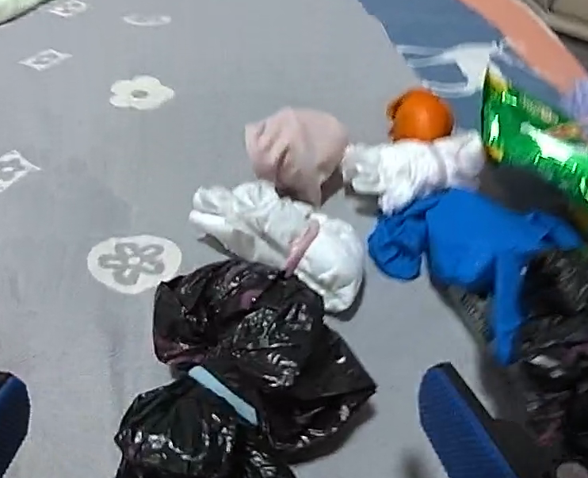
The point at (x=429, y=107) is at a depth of 0.295 m.
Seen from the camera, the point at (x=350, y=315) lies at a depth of 0.218 m.
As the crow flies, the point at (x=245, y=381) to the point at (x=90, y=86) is 0.285 m.
